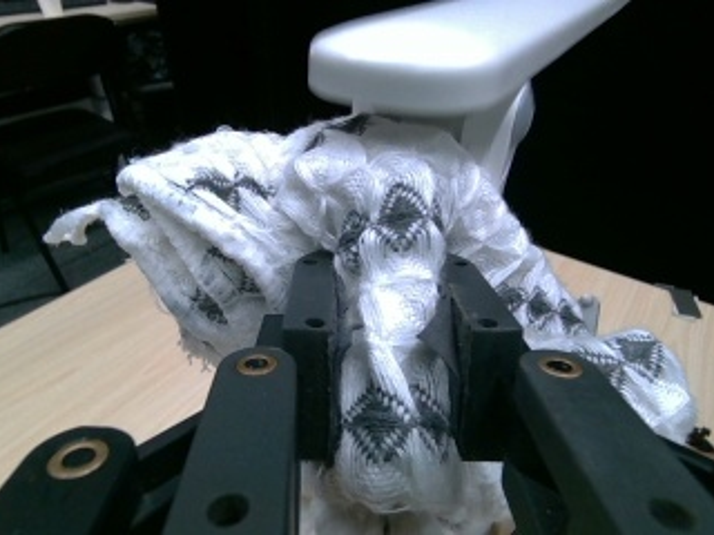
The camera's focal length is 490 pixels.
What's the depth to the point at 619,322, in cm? I'd estimate 48.8 cm.
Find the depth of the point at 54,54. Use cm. The point at 54,54 sits about 125.4 cm away.
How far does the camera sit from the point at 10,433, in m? About 0.373 m.
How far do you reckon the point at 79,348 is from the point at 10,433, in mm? approx 96 mm
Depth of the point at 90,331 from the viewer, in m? It's 0.470 m away.
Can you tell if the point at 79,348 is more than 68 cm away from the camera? no
